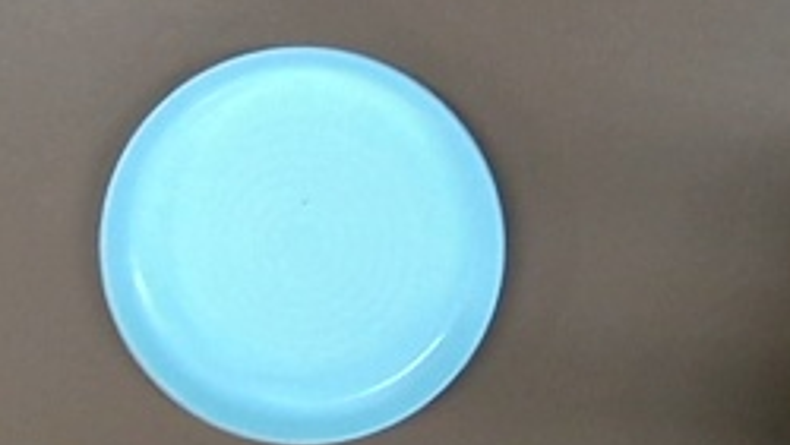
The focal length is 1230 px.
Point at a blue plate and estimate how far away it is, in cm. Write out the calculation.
Location: (301, 244)
Edges: (161, 388), (444, 104)
Apparent span = √((444 - 161)² + (388 - 104)²) = 401 px
Real span ≈ 18.8 cm
Distance = focal length · real span / apparent span = 1230 · 18.8 / 401 = 57.7 cm
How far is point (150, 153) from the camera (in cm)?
57.3
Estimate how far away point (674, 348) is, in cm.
57.4
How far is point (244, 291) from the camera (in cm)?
58.4
